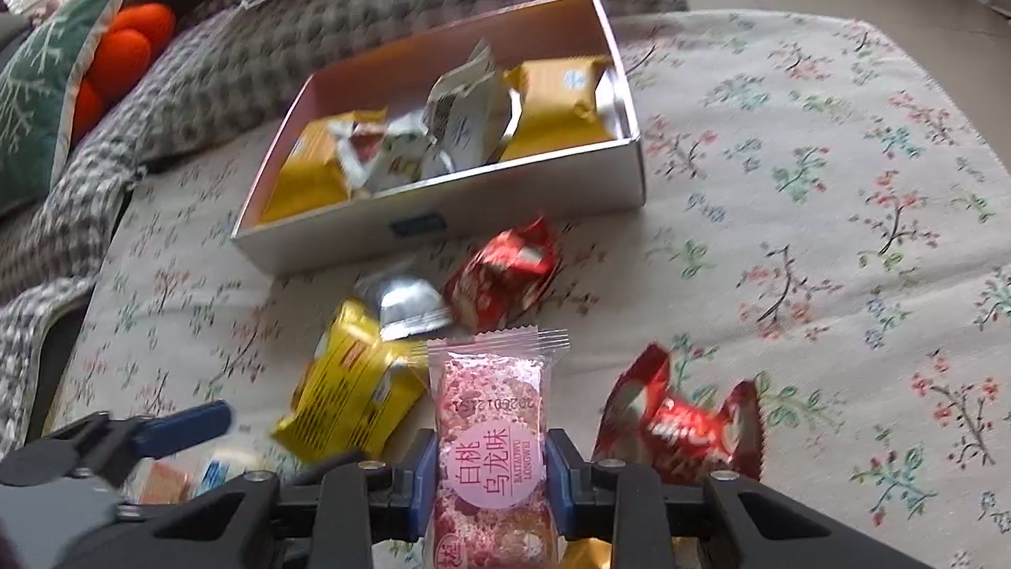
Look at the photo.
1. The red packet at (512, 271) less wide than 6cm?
yes
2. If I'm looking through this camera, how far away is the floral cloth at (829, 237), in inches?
9in
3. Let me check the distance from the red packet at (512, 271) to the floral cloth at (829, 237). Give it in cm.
17cm
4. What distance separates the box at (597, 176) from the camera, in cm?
25cm
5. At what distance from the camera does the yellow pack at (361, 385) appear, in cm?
23cm
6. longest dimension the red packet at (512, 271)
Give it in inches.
2in
